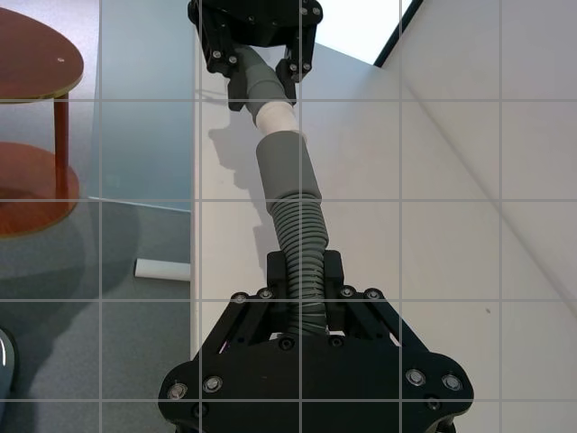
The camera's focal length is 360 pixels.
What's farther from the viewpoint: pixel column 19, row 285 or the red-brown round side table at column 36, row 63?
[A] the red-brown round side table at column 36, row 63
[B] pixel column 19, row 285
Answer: B
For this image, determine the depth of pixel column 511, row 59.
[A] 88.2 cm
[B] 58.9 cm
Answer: B
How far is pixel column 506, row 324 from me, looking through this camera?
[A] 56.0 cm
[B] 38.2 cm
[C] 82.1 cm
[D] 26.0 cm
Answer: B
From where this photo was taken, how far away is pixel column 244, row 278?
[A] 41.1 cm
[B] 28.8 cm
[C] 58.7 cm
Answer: B
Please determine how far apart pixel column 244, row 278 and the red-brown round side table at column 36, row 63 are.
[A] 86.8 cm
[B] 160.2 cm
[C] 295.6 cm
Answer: A
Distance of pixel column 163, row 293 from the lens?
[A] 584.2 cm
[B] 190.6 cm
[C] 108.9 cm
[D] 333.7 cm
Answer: C
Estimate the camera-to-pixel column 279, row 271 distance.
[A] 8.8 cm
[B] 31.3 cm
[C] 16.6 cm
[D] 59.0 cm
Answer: C
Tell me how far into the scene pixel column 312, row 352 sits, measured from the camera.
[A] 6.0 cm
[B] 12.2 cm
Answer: B
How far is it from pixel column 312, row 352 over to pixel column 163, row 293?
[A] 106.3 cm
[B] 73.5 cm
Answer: A
